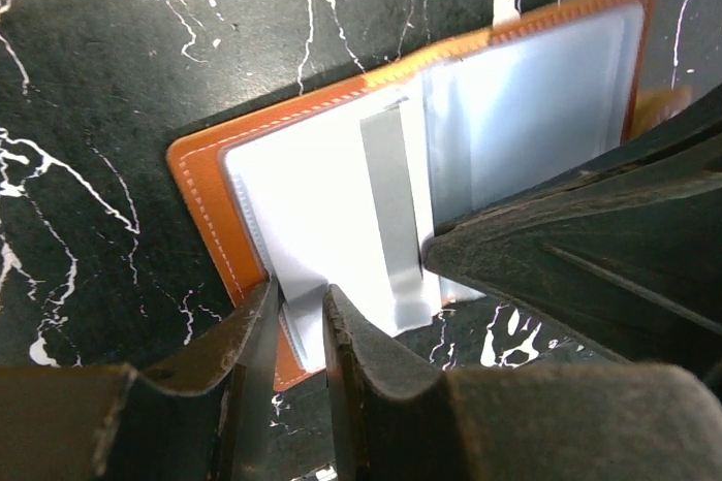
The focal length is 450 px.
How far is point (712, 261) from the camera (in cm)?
11.0
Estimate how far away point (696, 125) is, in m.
0.11
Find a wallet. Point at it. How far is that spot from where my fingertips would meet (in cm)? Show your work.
Where the fingertips would meet: pixel (297, 290), depth ~ 14.9 cm
Wallet: pixel (323, 181), depth ~ 13.4 cm
Ahead = object depth - fingertip depth = 13.4 - 14.9 = -1.5 cm
Right of the fingertips ~ 0.8 cm
Down from the fingertips ~ -3.5 cm
Distance = sqrt(ahead**2 + right**2 + down**2) = sqrt((-1.5)**2 + 0.8**2 + (-3.5)**2) = 3.9 cm
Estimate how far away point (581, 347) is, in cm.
25.4
